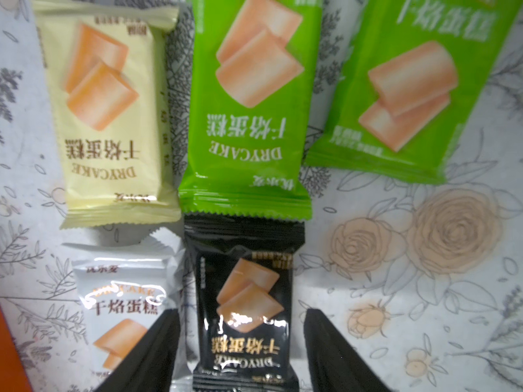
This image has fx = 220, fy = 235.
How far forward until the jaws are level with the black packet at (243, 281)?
0.8 centimeters
